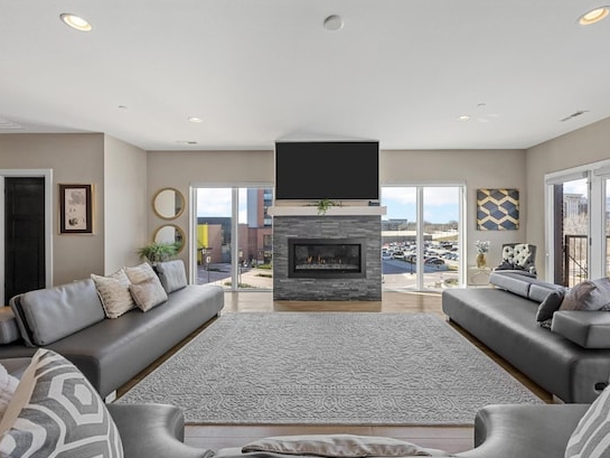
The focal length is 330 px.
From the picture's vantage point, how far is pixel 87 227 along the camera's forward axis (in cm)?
519

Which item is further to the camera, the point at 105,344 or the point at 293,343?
the point at 293,343

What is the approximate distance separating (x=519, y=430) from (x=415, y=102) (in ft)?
10.8

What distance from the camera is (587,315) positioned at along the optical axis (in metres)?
2.14

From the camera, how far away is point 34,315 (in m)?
2.34

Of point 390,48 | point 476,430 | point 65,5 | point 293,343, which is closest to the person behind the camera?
point 476,430

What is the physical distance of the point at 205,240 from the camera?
6476 mm

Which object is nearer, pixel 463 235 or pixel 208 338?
pixel 208 338

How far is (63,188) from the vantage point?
5.18 metres

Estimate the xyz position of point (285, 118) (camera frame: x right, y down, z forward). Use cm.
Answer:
(-23, -143, 427)

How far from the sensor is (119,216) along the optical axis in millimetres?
5563

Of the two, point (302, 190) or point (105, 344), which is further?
point (302, 190)

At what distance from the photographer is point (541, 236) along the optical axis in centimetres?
547

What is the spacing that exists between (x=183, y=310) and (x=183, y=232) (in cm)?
322

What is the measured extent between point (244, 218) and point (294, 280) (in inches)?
63.2

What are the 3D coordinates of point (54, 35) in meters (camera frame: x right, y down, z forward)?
(-1.79, -1.39, 2.48)

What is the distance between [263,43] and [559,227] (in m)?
5.42

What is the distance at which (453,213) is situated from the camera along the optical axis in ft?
19.9

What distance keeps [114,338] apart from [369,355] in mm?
2079

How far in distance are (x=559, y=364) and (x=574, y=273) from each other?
3.93 m

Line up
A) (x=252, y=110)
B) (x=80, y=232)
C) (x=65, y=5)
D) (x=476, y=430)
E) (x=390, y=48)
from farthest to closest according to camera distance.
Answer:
(x=80, y=232)
(x=252, y=110)
(x=390, y=48)
(x=65, y=5)
(x=476, y=430)

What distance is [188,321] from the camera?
353 cm

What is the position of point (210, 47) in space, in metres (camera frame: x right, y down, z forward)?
(-0.71, -1.39, 2.58)
